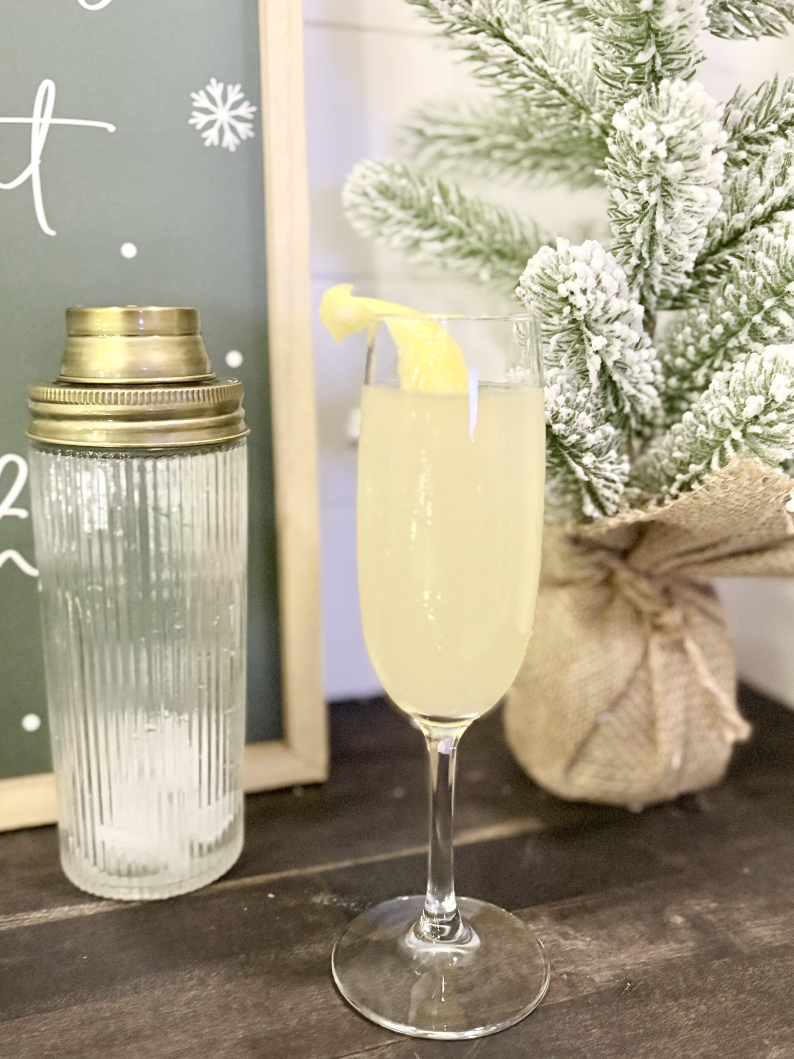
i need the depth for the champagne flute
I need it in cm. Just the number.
43.2
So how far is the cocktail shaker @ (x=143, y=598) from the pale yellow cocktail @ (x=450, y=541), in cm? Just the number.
11.2
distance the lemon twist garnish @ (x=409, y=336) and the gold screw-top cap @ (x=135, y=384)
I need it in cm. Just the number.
9.3
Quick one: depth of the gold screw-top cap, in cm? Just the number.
44.8
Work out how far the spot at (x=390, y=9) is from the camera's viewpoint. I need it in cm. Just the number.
59.1
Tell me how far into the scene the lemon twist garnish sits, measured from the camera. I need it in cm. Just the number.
41.7
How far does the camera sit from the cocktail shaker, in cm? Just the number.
46.7
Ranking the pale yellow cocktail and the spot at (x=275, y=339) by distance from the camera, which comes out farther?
spot at (x=275, y=339)
